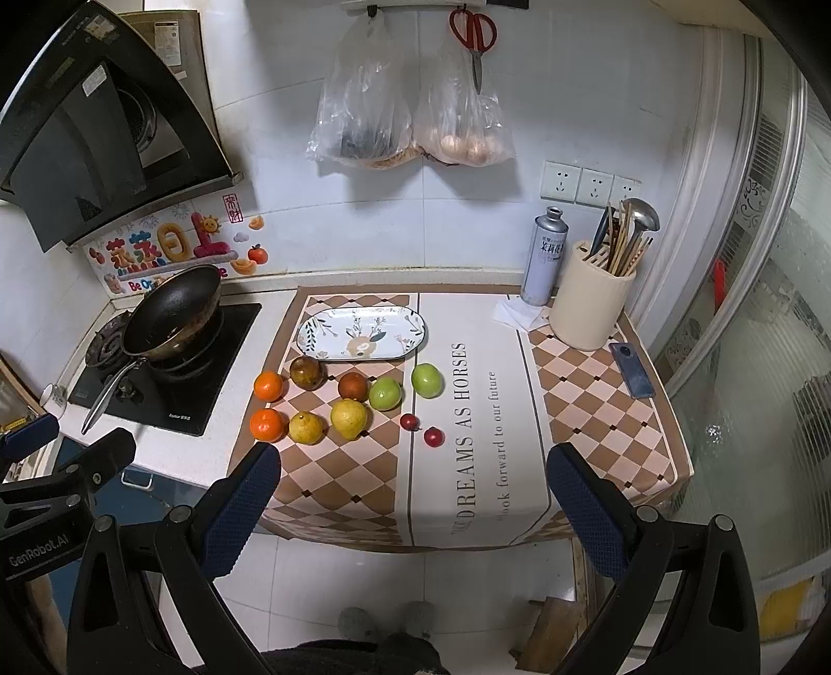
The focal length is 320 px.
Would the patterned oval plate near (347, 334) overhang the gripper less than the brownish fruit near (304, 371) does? No.
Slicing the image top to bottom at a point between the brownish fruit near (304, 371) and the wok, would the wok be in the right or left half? Left.
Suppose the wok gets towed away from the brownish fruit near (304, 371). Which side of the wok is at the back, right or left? Right.
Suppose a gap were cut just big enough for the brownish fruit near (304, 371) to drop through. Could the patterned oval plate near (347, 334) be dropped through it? No.
